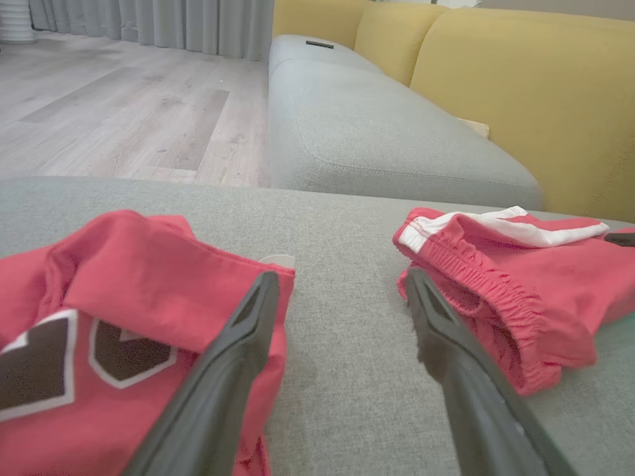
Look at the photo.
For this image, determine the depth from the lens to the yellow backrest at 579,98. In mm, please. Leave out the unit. 657
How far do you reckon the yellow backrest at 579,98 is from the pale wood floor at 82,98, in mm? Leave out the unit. 1981
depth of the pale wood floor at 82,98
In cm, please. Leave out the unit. 161.9
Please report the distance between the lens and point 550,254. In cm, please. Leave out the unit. 24.7
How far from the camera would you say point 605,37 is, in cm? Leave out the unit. 62.9
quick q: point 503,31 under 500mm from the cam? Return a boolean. false
